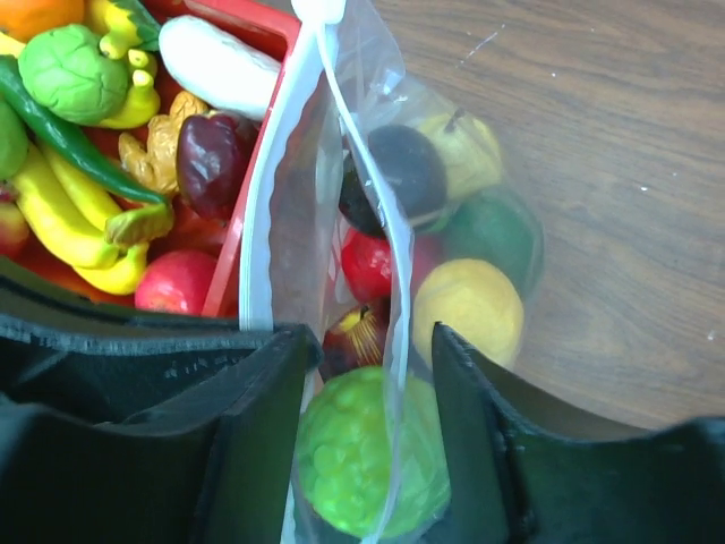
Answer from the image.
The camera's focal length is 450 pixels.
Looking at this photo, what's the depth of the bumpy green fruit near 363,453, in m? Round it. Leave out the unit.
0.17

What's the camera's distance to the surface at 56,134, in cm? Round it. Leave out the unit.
36

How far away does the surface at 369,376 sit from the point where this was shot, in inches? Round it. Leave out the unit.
8

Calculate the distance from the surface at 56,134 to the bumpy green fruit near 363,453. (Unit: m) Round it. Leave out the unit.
0.37

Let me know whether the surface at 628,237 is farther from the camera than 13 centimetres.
Yes.

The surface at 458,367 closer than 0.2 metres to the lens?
Yes.

